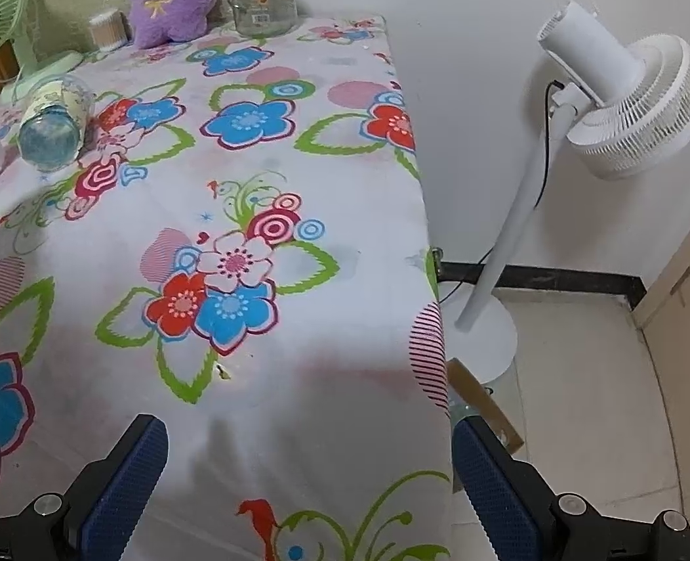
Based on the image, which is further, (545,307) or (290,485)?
(545,307)

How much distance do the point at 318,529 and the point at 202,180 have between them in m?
0.22

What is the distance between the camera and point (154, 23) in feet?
1.52

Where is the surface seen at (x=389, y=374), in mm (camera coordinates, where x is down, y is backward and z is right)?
(40, -168, 19)

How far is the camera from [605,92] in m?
0.46

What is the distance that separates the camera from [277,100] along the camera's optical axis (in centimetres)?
33.1

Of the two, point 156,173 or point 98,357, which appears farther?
point 156,173

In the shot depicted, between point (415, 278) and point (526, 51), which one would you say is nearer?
point (415, 278)

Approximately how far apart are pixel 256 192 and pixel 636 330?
128.3 cm

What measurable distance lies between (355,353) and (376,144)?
16.8cm

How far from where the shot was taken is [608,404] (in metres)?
0.89

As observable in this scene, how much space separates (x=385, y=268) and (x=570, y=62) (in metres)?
0.51

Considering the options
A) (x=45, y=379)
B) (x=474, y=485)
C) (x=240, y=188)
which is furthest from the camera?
(x=240, y=188)

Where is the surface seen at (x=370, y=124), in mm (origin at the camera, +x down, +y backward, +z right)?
(-122, -301, 22)

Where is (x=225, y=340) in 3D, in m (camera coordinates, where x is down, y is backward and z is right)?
(0.027, -0.177, -0.054)

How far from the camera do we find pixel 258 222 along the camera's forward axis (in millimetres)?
227

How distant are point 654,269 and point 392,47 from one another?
3.357 ft

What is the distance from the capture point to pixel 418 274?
20.3 cm

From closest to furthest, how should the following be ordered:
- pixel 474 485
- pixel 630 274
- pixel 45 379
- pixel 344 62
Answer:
1. pixel 474 485
2. pixel 45 379
3. pixel 344 62
4. pixel 630 274

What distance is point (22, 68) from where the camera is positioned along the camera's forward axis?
0.45 m

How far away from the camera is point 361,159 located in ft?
0.88

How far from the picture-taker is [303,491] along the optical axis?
13.6 cm

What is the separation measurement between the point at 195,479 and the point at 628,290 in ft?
4.53
